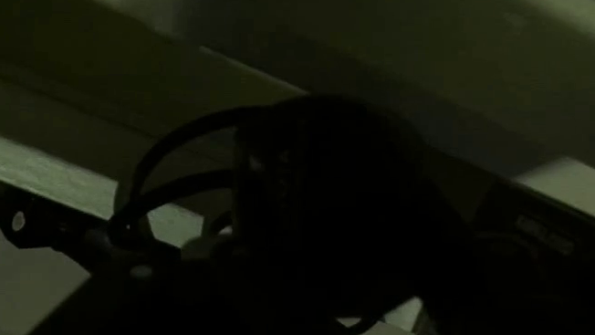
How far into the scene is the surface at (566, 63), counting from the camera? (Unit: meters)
Looks like 0.645 meters.

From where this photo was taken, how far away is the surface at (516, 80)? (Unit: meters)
Maybe 0.635 meters.

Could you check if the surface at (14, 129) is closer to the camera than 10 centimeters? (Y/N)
N

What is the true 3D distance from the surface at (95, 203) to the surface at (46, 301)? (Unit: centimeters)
Somewhere around 32.8 centimeters.

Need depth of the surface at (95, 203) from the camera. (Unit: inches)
Approximately 11.0 inches.

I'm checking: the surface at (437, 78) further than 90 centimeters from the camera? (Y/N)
N

